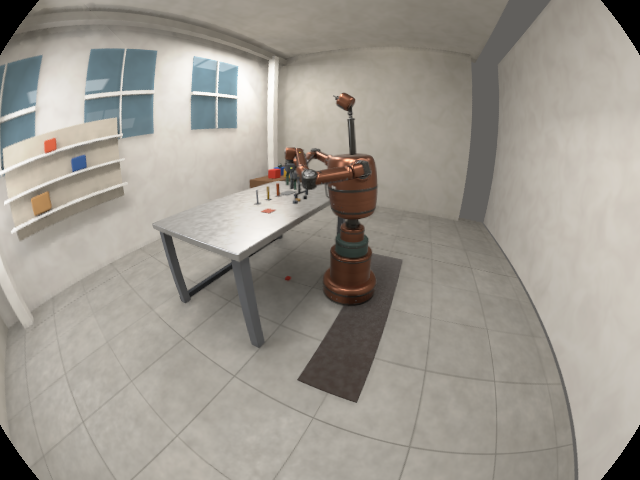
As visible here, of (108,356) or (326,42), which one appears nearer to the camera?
(108,356)

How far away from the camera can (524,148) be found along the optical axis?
229.1 cm

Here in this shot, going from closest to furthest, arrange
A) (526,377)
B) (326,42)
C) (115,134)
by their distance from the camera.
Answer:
(526,377)
(115,134)
(326,42)

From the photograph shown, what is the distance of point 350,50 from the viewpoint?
3819 millimetres

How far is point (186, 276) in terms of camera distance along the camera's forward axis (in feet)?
7.48

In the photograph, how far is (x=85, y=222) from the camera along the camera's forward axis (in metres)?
1.89

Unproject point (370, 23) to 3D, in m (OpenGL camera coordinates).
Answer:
(0.909, 3.895, -2.578)

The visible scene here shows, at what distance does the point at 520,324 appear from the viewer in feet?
4.92

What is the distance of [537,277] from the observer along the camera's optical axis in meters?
1.77

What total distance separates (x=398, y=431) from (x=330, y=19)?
5.28 metres

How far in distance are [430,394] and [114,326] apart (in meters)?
2.74

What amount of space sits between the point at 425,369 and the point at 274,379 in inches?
41.83

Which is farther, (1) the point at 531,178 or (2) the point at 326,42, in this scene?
(2) the point at 326,42

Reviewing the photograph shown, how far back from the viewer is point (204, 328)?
1.61 metres

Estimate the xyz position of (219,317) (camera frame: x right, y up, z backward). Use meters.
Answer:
(-0.890, -0.686, -1.754)

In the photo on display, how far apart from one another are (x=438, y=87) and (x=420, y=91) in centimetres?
42.0

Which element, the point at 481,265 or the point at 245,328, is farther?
the point at 481,265

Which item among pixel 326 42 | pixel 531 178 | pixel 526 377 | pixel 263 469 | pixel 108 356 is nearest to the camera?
pixel 263 469

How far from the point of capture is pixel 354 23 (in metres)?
2.65

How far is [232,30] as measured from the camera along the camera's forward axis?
8.706 feet

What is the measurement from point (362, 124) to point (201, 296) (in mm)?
4585

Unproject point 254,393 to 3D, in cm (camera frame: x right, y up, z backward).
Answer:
(-41.7, -97.8, -114.2)

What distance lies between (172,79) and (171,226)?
318.7cm
